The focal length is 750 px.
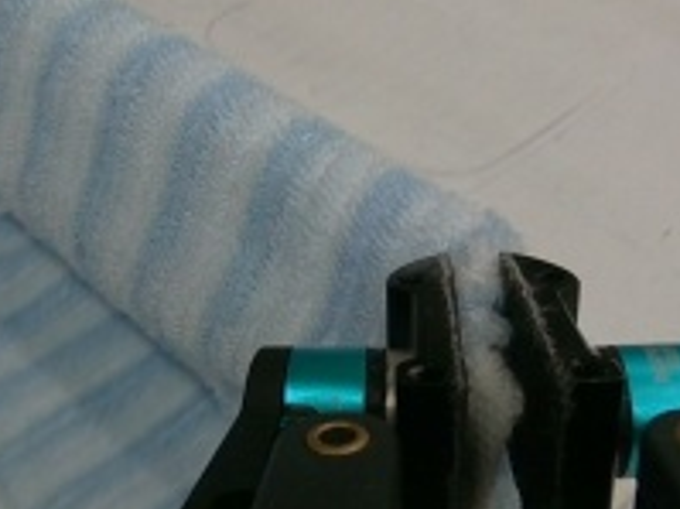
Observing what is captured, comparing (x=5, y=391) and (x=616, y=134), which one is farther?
(x=616, y=134)

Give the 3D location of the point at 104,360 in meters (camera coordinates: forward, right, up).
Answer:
(0.196, -0.060, -0.028)

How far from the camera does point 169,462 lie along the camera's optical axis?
0.175m

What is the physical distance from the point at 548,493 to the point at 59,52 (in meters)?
0.144

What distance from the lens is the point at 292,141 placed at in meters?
0.121

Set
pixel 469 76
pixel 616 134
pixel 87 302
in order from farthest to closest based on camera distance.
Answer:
pixel 469 76 → pixel 616 134 → pixel 87 302

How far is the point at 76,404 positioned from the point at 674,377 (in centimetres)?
15.0

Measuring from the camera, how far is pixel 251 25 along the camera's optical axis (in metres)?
0.319

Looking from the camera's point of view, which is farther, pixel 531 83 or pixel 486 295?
pixel 531 83

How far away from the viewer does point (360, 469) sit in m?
0.062

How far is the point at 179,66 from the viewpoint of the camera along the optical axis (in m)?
0.146

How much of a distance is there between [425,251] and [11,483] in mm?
122

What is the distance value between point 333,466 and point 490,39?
0.279 metres

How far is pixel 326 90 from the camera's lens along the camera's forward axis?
28.4cm

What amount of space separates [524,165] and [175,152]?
14.9cm

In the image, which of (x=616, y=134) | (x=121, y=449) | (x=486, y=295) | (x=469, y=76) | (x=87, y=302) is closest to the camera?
(x=486, y=295)

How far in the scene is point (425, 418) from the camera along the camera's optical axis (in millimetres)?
76

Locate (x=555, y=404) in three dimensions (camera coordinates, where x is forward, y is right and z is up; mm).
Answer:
(76, 23, -16)

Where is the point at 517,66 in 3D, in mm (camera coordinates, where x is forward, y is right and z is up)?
(298, 72, 75)

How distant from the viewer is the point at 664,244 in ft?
0.741

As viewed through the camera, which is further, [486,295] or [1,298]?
[1,298]

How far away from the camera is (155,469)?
0.173 meters

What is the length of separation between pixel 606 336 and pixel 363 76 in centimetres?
14.4
